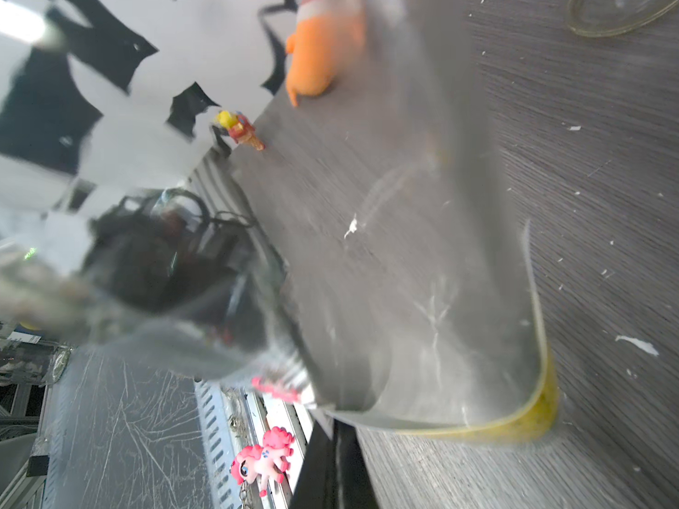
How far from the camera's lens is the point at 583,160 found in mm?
200

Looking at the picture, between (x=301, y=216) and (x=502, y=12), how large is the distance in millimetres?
264

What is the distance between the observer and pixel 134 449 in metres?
0.380

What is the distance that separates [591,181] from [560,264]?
0.053 metres

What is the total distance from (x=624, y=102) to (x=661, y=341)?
0.139m

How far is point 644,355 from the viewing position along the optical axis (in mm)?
155

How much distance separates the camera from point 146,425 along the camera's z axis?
382 mm

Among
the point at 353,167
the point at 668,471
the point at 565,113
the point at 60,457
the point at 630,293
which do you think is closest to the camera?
the point at 668,471

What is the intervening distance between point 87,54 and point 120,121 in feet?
0.284

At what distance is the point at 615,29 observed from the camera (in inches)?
8.45

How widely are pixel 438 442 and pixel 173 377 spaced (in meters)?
0.330

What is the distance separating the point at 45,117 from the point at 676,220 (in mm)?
678

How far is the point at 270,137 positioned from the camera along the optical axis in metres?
0.465

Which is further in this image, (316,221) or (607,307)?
(316,221)

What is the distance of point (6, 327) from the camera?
568 millimetres

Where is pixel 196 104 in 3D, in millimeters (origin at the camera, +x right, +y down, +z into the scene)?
(-237, -231, 502)

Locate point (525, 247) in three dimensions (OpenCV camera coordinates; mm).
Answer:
(121, -5, 202)

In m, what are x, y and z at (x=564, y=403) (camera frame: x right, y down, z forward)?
(0.119, 0.074, 0.166)

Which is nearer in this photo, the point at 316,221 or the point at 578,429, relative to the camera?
the point at 578,429

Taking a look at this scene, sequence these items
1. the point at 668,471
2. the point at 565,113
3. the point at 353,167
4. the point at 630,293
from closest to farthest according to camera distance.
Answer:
1. the point at 668,471
2. the point at 630,293
3. the point at 565,113
4. the point at 353,167

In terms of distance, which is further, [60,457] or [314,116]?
[60,457]

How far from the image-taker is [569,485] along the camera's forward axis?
155mm

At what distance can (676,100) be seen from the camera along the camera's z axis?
0.182 meters
